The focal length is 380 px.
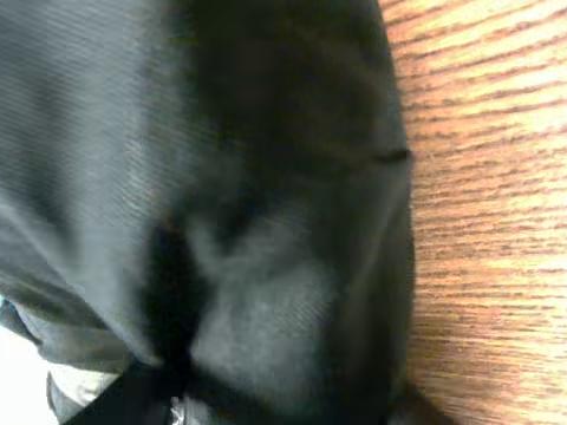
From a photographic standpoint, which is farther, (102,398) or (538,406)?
(538,406)

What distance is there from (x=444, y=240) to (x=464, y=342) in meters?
0.024

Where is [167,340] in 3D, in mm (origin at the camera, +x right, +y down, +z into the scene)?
(-26, 28, 83)

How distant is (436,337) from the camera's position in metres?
0.091

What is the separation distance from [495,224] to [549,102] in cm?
2.5

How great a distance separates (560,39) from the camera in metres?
0.068

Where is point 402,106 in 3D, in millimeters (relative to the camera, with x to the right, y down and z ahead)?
(26, -23, 84)

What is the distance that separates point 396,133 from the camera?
0.084 m

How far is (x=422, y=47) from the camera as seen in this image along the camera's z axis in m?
0.080

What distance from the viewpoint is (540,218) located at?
75mm

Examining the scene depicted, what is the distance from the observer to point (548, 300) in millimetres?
78

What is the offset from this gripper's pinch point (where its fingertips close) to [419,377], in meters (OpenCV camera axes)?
(0.037, 0.006, 0.001)

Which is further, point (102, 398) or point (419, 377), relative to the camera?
point (419, 377)

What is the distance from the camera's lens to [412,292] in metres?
0.090

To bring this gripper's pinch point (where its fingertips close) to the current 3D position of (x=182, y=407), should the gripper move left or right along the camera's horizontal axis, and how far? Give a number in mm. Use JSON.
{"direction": "left", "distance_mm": 19}

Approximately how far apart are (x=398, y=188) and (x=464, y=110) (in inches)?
0.80

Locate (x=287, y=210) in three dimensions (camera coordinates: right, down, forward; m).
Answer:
(0.001, 0.000, 0.076)

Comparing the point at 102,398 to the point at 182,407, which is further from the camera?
the point at 182,407

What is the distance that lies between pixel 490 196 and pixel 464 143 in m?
0.012

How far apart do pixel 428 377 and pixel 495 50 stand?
7.4cm

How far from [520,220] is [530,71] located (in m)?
0.028

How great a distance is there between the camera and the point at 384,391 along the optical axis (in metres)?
0.069

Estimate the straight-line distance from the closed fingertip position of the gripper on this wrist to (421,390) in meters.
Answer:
0.039

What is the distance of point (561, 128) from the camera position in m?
0.071
